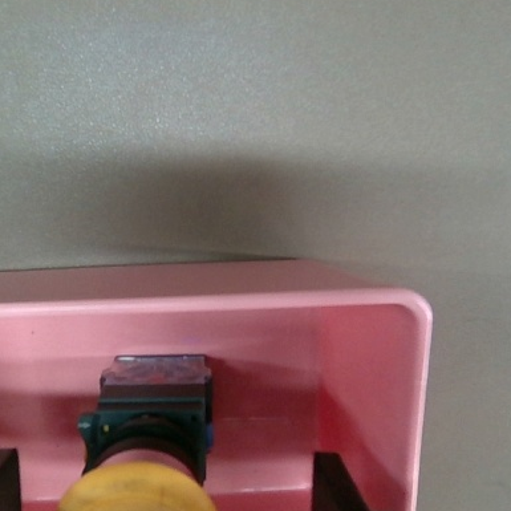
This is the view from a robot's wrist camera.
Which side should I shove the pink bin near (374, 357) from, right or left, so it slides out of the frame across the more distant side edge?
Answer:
Right
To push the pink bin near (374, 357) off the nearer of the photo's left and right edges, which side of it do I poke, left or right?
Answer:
Left
